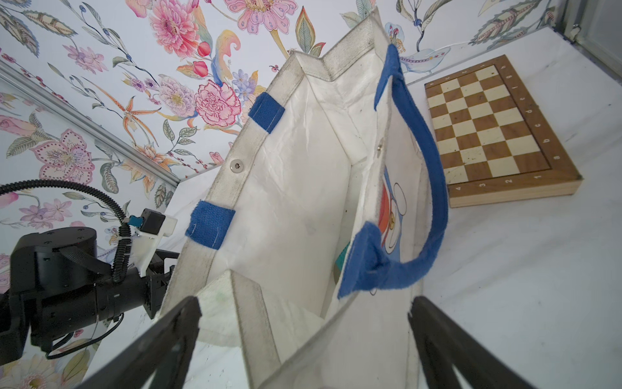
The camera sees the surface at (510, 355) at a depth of 8.5 in.
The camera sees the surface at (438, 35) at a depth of 17.8 in.
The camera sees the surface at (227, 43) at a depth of 20.1 in.
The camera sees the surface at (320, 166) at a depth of 13.2 in.
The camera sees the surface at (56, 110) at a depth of 26.4 in.
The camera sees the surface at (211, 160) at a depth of 32.2 in.
